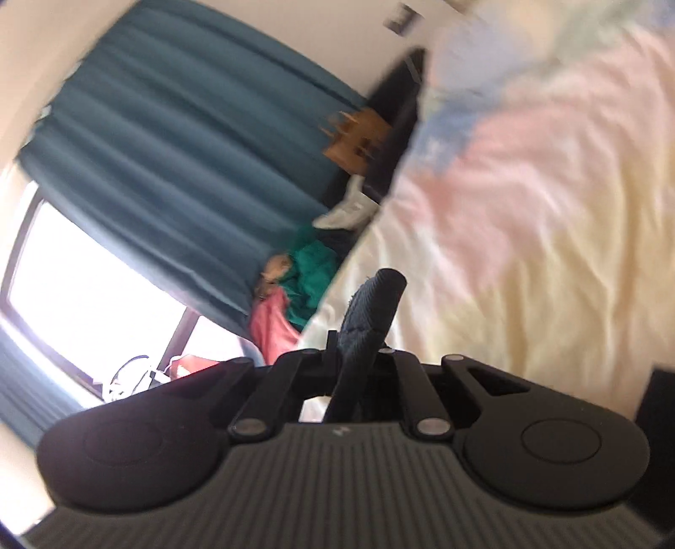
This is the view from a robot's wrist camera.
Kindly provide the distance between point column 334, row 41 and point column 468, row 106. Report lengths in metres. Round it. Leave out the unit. 1.15
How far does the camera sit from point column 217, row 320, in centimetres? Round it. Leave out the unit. 125
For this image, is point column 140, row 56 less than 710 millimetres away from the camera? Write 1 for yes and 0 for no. 0
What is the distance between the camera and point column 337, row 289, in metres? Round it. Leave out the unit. 0.56
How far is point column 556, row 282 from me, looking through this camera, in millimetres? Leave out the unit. 221
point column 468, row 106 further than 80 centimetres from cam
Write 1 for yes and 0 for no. 0
